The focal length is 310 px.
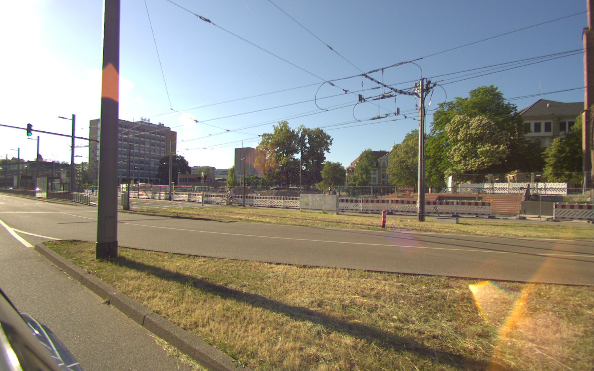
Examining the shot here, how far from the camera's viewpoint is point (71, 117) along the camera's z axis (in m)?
31.8

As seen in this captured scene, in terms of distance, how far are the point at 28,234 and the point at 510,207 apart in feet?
98.2

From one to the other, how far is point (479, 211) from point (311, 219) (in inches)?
659

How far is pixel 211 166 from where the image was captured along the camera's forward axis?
106ft

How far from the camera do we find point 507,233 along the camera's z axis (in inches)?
501

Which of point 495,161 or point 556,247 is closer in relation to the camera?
point 556,247

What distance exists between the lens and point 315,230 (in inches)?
471

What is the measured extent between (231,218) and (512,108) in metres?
53.1

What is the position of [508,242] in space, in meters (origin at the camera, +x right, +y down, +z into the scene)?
(7.16, 1.88, 10.23)

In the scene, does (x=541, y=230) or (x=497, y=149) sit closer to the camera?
(x=541, y=230)

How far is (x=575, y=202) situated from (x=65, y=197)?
45.5 m

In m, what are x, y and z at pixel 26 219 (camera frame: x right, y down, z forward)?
(-11.51, 1.45, 13.34)

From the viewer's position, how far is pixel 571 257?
25.8 feet

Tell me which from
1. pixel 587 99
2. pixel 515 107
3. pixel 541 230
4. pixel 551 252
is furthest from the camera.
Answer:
pixel 515 107

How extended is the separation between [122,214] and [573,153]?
62.9 m

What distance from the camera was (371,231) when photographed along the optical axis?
12.5 m

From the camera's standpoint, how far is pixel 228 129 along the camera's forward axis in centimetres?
2042

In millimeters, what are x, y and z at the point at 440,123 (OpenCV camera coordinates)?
(26552, -10571, 55311)

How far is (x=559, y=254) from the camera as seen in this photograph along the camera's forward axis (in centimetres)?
823

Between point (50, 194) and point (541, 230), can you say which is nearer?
point (541, 230)

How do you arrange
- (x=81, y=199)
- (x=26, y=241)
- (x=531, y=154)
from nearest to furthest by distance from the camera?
(x=26, y=241) → (x=81, y=199) → (x=531, y=154)

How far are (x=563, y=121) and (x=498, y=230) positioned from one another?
7769 centimetres

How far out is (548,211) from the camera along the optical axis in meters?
22.6
